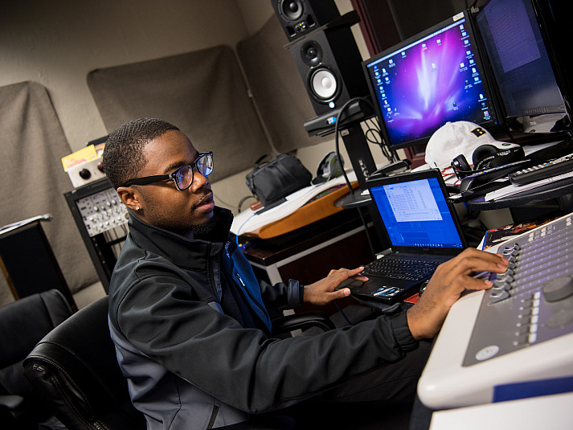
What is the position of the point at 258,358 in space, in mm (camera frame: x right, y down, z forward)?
(-51, 263, 929)

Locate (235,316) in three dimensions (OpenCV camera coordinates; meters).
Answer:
(-0.12, 0.24, 1.22)

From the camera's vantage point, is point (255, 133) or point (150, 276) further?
point (255, 133)

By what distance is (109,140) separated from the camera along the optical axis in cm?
128

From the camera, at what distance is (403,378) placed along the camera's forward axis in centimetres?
130

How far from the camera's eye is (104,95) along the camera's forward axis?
4186mm

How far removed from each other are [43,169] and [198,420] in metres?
3.38

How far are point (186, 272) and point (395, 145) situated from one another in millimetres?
1135

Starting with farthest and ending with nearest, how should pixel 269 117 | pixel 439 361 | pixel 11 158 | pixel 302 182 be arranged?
1. pixel 269 117
2. pixel 11 158
3. pixel 302 182
4. pixel 439 361

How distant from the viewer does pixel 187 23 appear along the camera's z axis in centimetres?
458

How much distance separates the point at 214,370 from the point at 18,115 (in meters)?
3.63

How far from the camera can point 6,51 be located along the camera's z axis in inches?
154

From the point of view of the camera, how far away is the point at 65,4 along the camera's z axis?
4.12m

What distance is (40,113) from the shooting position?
3.94 metres

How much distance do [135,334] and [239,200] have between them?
3748 millimetres

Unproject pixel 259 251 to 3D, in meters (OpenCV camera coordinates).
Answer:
(-0.12, 0.16, 2.28)

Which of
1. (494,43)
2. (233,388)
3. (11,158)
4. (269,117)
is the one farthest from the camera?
(269,117)

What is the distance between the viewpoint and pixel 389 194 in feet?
4.83

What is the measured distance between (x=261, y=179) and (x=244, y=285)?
1324 mm

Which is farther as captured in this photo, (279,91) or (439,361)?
(279,91)

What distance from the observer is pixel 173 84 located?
14.6 ft

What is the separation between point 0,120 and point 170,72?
1.39 meters
